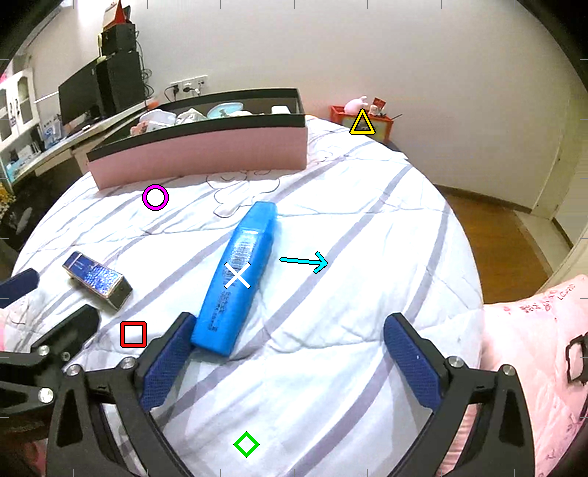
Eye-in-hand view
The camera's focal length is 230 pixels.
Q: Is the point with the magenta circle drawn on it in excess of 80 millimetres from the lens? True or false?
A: true
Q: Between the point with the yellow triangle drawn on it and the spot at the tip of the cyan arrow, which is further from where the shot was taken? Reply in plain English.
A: I think the point with the yellow triangle drawn on it.
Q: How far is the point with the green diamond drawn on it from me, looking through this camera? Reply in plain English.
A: Estimated at 66 millimetres.
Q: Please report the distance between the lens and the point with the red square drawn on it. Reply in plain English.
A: Roughly 98 millimetres.
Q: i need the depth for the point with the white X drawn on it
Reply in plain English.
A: Depth: 112 millimetres.
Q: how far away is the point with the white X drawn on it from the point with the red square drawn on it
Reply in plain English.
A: It's about 71 millimetres.
